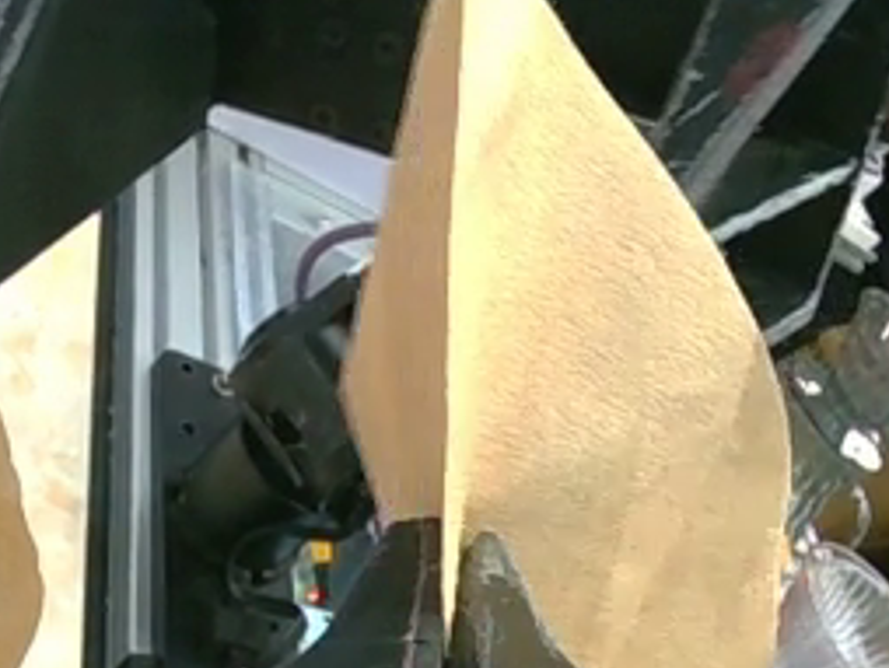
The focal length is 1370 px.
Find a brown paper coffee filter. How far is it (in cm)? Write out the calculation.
Position in the image: (561, 372)
Opposite edges: (375, 494), (718, 258)
Size in the image = sqrt((718 - 375)**2 + (494 - 258)**2) = 416 px
Real size ~ 4.6 cm
Distance = focal length * real size / size in the image = 1370 * 4.6 / 416 = 15.1 cm
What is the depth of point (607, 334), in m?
0.145
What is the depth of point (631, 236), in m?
0.144
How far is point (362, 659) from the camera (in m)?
0.102
